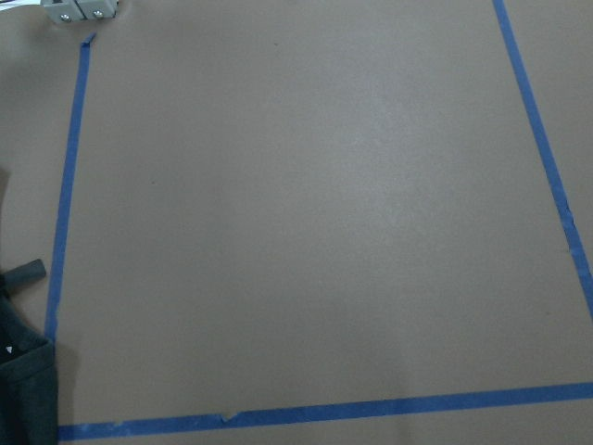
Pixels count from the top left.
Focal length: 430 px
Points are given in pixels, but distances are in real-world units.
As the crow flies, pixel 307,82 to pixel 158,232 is 187 millimeters.
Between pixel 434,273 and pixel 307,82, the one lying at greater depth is pixel 307,82.
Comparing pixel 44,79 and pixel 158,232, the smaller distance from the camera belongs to pixel 158,232.
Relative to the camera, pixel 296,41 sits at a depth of 408 millimeters.
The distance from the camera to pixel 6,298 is 328 millimeters.
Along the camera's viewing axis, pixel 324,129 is 371 millimeters out.
